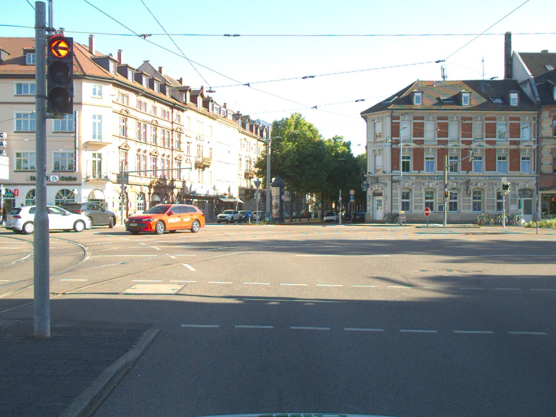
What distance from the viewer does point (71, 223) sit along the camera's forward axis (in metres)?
30.0

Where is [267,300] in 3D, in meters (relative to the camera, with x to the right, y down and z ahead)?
(-0.16, 1.39, 8.90)

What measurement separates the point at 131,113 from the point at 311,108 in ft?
142

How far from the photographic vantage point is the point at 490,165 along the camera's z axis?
58.2 metres

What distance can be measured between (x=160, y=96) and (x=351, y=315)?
6438cm

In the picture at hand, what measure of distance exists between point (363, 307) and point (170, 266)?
6.19 metres

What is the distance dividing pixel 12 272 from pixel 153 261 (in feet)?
11.3

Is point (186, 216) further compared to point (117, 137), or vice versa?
point (117, 137)

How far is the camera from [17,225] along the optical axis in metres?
28.0

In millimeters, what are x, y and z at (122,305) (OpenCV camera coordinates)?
(-2227, 1327, 8022)

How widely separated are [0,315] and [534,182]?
59343 mm

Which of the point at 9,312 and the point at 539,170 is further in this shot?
the point at 539,170

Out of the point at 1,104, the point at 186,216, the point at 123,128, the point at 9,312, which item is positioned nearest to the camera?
the point at 9,312

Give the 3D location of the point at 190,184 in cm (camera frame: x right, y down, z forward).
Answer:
(-1218, -321, 7819)

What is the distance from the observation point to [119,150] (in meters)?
60.4

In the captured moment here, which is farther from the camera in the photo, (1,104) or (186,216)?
(1,104)

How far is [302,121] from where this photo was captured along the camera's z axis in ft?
229

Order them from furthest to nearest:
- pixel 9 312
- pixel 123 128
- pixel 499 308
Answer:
1. pixel 123 128
2. pixel 499 308
3. pixel 9 312

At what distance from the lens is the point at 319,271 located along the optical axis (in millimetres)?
12907

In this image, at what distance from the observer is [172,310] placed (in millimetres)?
7902

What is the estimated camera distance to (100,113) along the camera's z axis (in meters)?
57.9

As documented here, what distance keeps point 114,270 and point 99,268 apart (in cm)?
58

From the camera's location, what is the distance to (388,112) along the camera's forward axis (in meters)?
57.9
